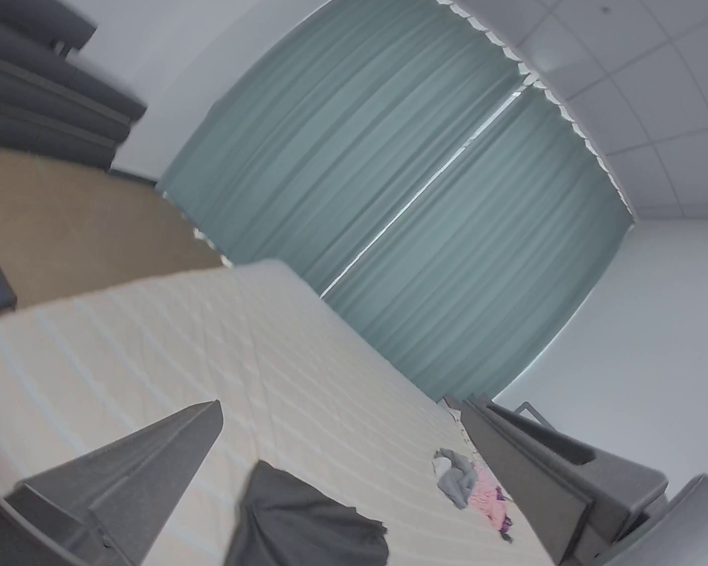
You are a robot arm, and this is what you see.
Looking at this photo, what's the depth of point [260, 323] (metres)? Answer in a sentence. Its depth is about 0.77 m.
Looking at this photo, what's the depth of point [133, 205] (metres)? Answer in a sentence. Its depth is about 1.39 m.
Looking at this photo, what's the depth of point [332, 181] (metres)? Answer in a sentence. Its depth is about 1.81 m.
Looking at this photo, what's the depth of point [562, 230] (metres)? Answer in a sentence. Its depth is about 1.79 m.
